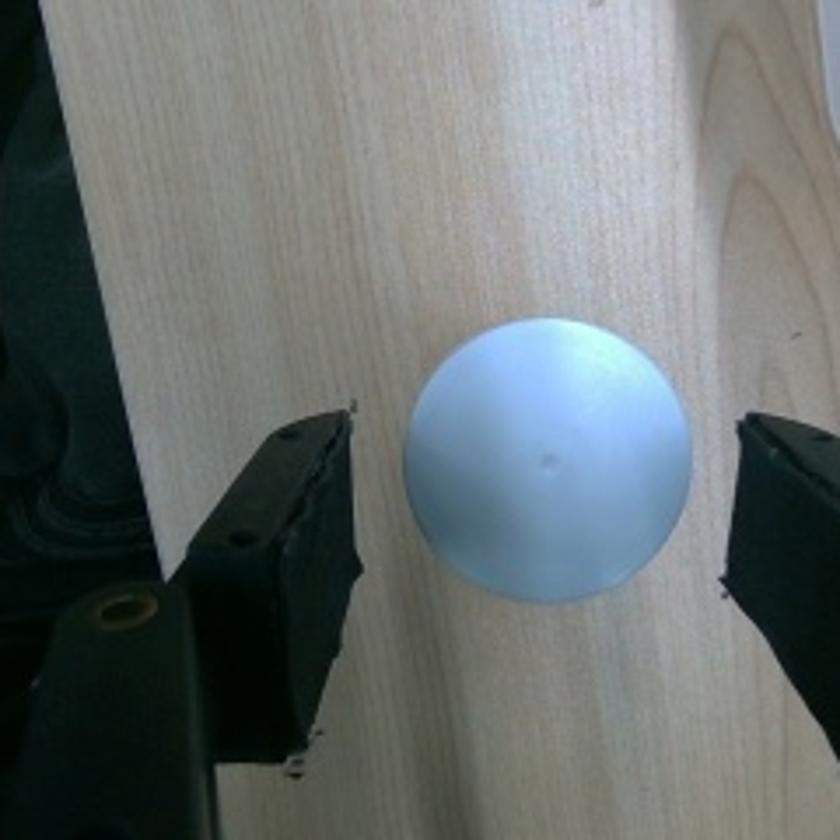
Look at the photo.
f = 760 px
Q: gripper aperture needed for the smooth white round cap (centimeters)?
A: 4.0 cm
